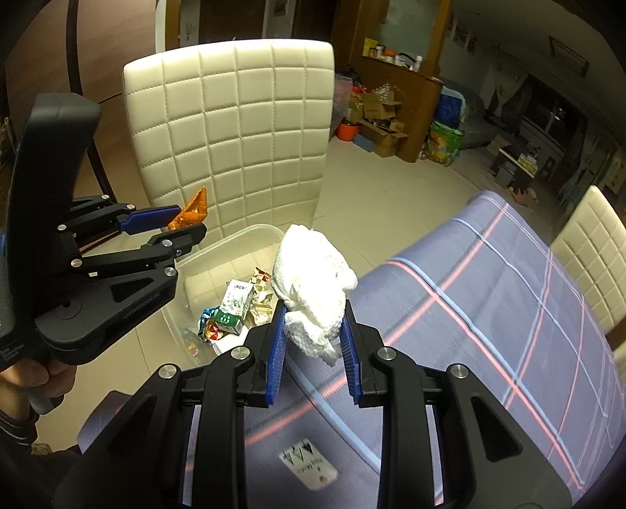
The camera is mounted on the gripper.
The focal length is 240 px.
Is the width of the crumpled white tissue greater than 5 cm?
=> no
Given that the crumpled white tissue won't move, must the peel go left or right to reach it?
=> right
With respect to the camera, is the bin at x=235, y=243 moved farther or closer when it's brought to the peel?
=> closer
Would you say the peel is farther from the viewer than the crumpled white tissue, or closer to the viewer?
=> farther
